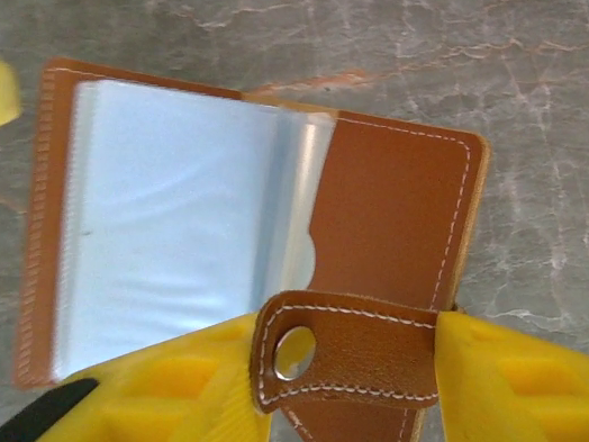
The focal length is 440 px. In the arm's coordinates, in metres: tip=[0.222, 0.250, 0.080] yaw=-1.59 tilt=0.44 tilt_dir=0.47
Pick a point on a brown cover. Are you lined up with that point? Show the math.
Brown cover: pixel (400, 186)
Where the gripper would land: (358, 333)
Error right in the picture ≈ 0.003 m
Error up in the picture ≈ 0.026 m
Picture right, in the arm's axes = (cos(yaw), sin(yaw)) = (cos(-1.59), sin(-1.59)) = (-0.019, -1.000)
Picture up, in the arm's axes = (-sin(yaw), cos(yaw)) = (1.000, -0.019)
Move = error right × picture right + error up × picture up = 0.003 × (-0.019, -1.000) + 0.026 × (1.000, -0.019) = (0.026, -0.003) m
New position = tip + move = (0.222, 0.250) + (0.026, -0.003) = (0.248, 0.247) m
Length of the move = √(0.026² + (-0.003)²) = 0.026 m
Lined up (within 0.02 m)? 0.026 ≥ 0.02, so no
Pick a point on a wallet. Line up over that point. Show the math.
Wallet: pixel (188, 200)
Where the gripper would land: (358, 333)
Error right in the picture ≈ -0.063 m
Error up in the picture ≈ 0.023 m
Picture right, in the arm's axes = (cos(yaw), sin(yaw)) = (cos(-1.59), sin(-1.59)) = (-0.019, -1.000)
Picture up, in the arm's axes = (-sin(yaw), cos(yaw)) = (1.000, -0.019)
Move = error right × picture right + error up × picture up = -0.063 × (-0.019, -1.000) + 0.023 × (1.000, -0.019) = (0.024, 0.063) m
New position = tip + move = (0.222, 0.250) + (0.024, 0.063) = (0.246, 0.313) m
Length of the move = √(0.024² + 0.063²) = 0.067 m
Lined up before moving (within 0.02 m)? 0.067 ≥ 0.02, so no
